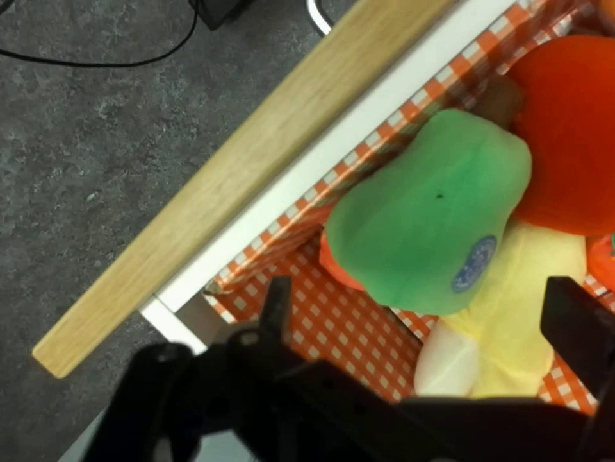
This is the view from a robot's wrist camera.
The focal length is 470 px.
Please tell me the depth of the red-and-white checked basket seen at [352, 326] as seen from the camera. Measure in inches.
10.2 in
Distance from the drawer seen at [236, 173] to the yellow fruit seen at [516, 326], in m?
0.153 m
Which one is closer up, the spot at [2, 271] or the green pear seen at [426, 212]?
the green pear seen at [426, 212]
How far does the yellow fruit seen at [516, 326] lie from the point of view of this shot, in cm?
22.0 cm
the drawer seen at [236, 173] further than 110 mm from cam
yes
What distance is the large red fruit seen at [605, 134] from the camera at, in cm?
16.6 cm
